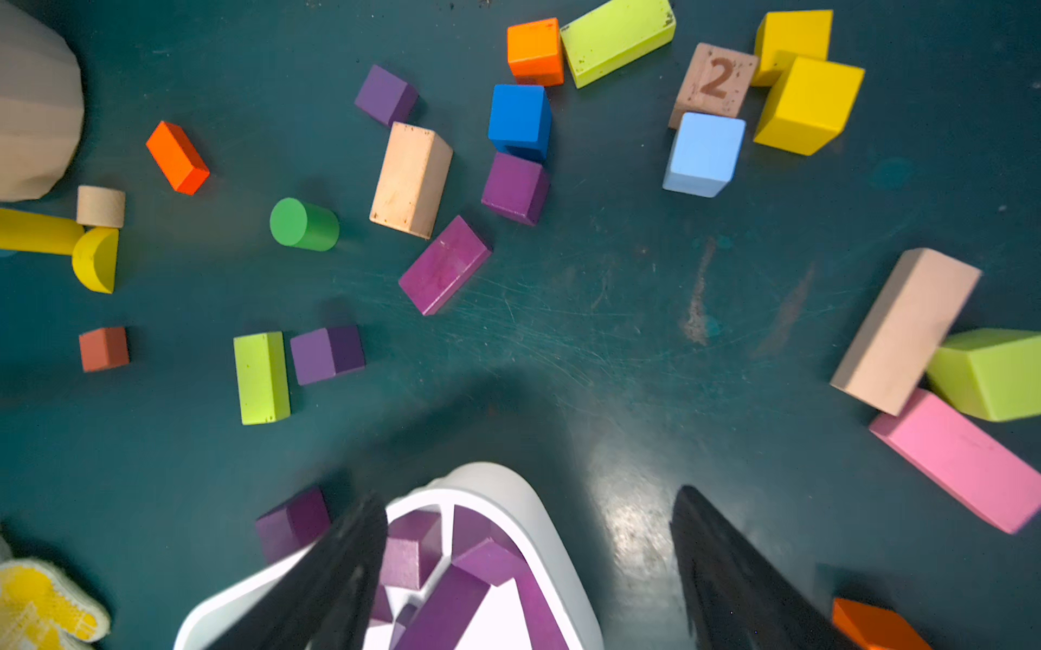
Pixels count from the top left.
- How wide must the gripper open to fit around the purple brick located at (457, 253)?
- 3.1 centimetres.
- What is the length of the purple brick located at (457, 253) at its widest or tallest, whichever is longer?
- 5.7 centimetres.
